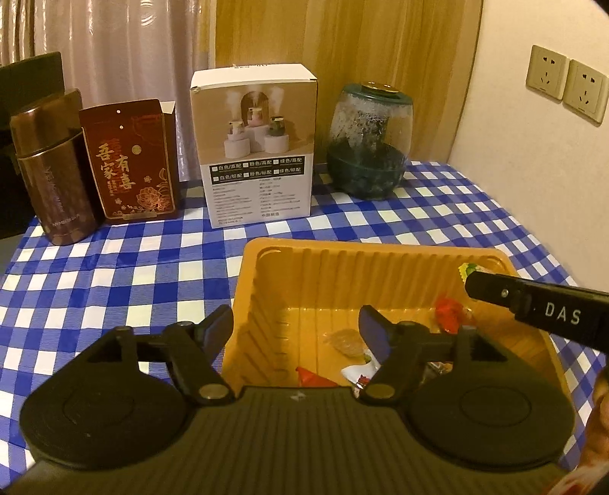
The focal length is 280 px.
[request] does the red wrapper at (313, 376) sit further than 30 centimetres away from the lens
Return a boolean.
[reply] False
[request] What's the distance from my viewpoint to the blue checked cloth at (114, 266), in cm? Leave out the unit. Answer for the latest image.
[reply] 28.5
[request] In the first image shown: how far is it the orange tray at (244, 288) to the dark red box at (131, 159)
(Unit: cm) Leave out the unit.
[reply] 22.4
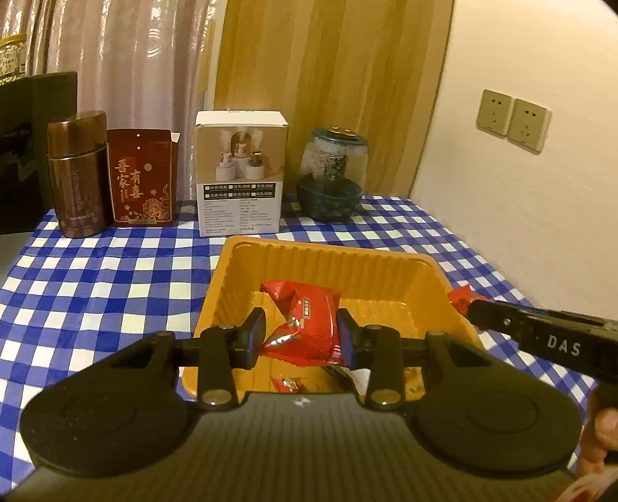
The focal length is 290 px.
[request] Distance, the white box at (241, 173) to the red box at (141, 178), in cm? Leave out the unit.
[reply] 16.2
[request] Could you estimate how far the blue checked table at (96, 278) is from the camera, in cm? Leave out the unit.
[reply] 31.7
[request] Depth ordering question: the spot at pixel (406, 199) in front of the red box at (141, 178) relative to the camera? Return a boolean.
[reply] False
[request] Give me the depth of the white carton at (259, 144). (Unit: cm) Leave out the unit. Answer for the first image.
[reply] 29.8
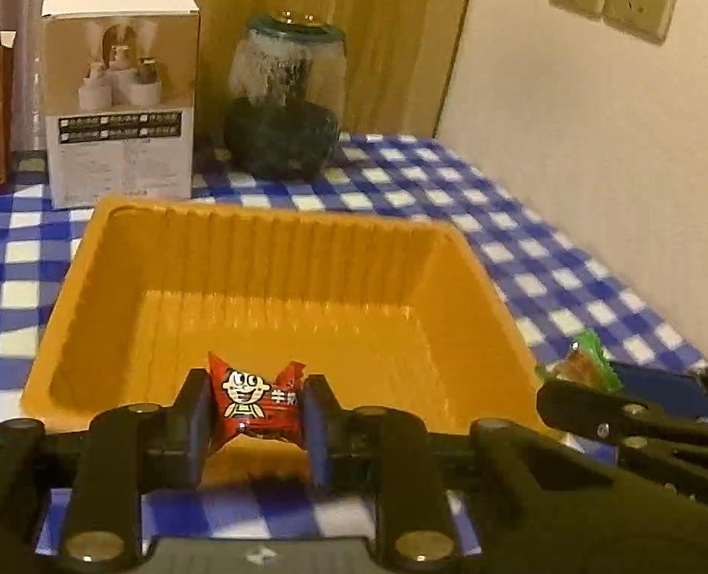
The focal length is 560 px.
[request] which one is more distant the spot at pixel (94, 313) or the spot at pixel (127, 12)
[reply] spot at pixel (127, 12)
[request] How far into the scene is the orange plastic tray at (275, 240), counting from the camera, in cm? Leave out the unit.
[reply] 40.5
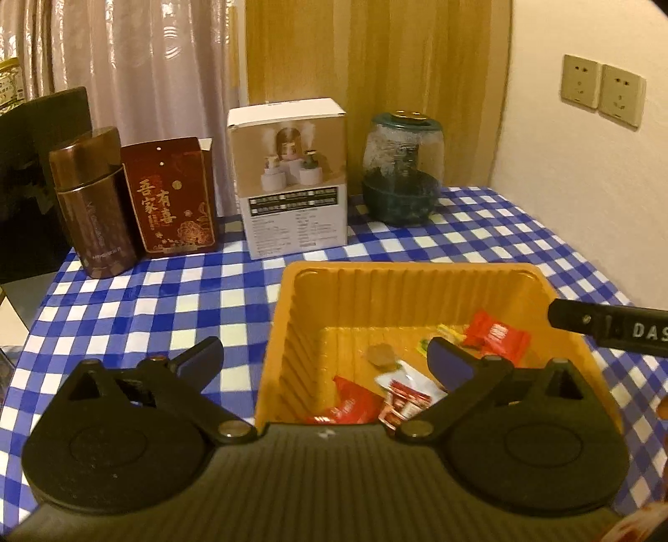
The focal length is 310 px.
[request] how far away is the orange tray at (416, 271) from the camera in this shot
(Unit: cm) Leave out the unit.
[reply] 28.8
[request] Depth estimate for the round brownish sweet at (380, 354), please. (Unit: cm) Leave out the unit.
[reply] 27.1
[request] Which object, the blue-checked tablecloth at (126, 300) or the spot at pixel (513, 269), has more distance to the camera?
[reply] blue-checked tablecloth at (126, 300)
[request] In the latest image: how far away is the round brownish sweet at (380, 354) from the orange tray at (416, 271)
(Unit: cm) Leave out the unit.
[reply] 8.5
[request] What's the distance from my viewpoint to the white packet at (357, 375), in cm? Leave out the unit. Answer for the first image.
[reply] 19.4
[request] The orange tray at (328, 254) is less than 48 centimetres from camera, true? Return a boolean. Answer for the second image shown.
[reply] True
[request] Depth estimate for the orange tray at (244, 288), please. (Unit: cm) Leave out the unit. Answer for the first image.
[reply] 20.6
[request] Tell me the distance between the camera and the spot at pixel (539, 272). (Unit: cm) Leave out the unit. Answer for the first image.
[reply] 32.2
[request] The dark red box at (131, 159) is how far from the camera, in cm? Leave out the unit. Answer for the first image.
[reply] 29.0
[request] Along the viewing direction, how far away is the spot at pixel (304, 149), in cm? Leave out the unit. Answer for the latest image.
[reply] 33.6
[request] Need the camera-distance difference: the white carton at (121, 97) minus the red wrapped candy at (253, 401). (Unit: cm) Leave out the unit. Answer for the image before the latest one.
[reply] 28.4
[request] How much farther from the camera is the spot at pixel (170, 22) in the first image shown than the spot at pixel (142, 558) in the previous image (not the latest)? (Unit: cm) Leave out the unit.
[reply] 73.5
